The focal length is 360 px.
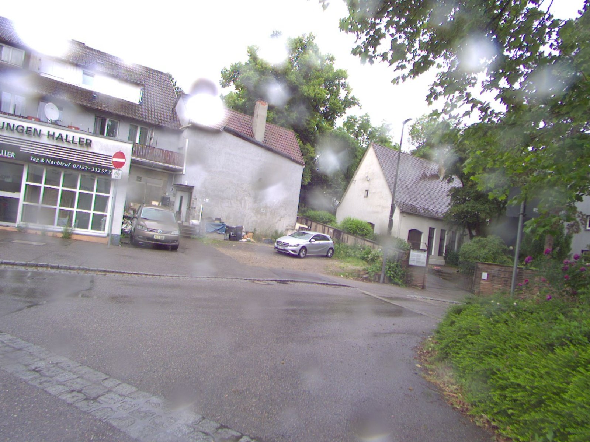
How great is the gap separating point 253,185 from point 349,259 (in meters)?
9.67

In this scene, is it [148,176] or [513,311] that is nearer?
[513,311]

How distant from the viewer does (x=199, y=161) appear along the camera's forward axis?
82.3ft

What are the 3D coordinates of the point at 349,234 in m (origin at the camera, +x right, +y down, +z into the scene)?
(3.66, 0.91, 24.62)

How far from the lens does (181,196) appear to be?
1021 inches

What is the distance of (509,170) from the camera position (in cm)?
795

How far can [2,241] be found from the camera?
10.1m

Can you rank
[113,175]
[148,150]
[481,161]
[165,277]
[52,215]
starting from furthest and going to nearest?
[148,150], [52,215], [113,175], [165,277], [481,161]

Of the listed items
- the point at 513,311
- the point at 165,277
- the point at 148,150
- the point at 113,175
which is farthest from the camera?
the point at 148,150

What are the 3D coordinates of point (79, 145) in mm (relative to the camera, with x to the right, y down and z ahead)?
(-7817, -2636, 13341)

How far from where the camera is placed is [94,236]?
13.2 meters

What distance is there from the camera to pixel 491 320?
191 inches

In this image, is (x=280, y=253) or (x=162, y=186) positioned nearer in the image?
(x=280, y=253)

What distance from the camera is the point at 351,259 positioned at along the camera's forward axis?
2111 cm

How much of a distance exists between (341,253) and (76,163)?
15.4m

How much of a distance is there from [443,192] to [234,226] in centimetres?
2152

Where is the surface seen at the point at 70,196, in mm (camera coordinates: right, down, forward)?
(-8306, -850, 13548)

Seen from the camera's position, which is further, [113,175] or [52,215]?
[52,215]

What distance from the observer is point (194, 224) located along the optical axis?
954 inches

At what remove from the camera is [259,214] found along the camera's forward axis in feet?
89.7

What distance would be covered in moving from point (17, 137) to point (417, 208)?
28.0m

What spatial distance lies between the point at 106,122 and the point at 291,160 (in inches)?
503

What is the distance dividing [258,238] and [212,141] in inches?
285
